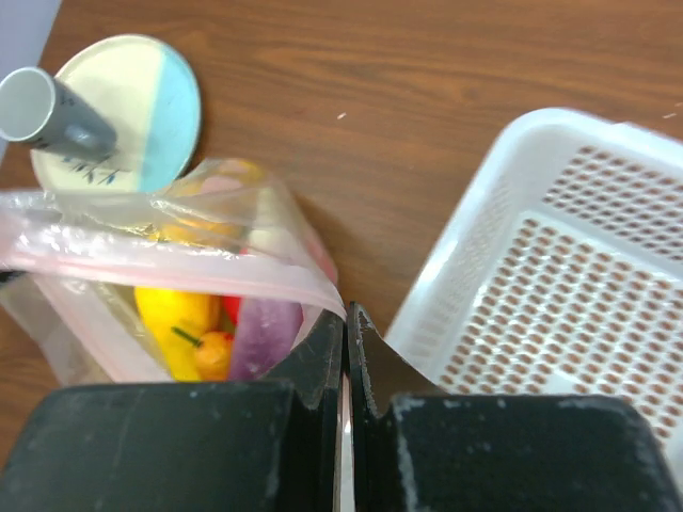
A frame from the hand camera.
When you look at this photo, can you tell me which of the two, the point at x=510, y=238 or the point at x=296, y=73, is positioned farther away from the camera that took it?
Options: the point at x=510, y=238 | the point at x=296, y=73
the point at x=296, y=73
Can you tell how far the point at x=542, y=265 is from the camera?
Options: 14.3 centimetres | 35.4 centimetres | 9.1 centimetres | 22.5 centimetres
35.4 centimetres
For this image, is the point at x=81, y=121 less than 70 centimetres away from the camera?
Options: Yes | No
Yes
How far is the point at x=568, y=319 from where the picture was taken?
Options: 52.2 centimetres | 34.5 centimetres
34.5 centimetres
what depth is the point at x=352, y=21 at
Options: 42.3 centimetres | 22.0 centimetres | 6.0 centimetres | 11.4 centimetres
42.3 centimetres
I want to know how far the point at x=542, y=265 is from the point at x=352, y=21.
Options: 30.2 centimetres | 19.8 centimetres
30.2 centimetres
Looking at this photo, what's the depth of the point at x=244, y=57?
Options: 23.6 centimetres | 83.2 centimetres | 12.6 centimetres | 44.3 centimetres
44.3 centimetres
